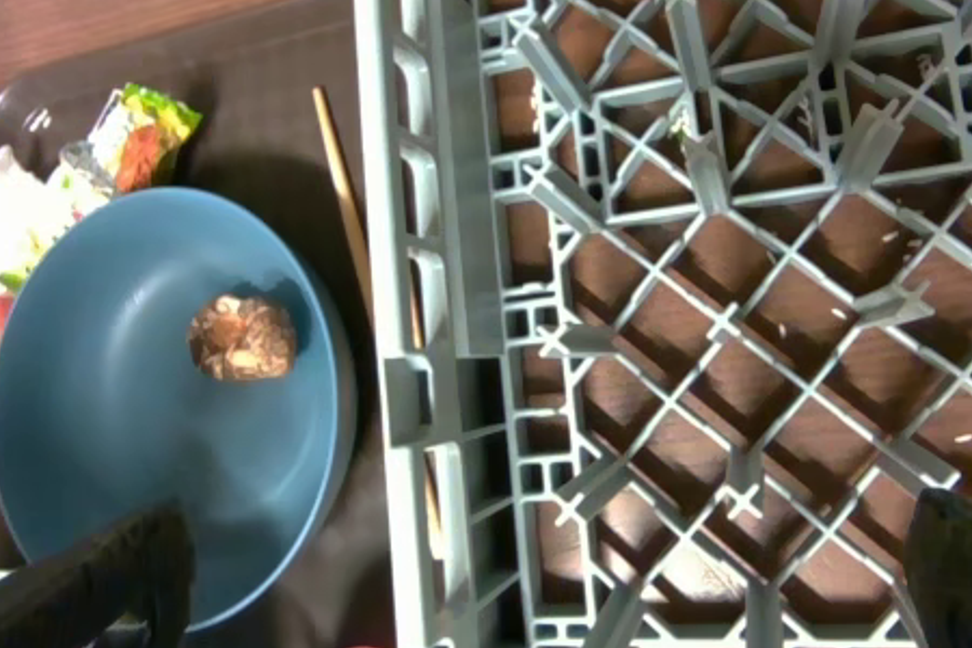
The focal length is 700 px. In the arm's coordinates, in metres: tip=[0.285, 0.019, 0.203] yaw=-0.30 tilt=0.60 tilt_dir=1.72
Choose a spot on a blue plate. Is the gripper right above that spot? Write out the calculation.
Blue plate: at (122, 433)
Where the gripper would land: (692, 432)
Gap right in the image ≈ -0.301 m
Gap up in the image ≈ -0.011 m
Image right, in the arm's axes = (cos(yaw), sin(yaw)) = (cos(-0.30), sin(-0.30)) = (0.955, -0.296)
Image up, in the arm's axes = (-sin(yaw), cos(yaw)) = (0.296, 0.955)
Move = gap right × image right + gap up × image up = -0.301 × (0.955, -0.296) + (-0.011) × (0.296, 0.955) = (-0.291, 0.079) m
New position = tip + move = (0.285, 0.019) + (-0.291, 0.079) = (-0.006, 0.098) m
Length of the move = √((-0.291)² + 0.079²) = 0.302 m
Lined up (within 0.02 m)? 0.302 ≥ 0.02, so no
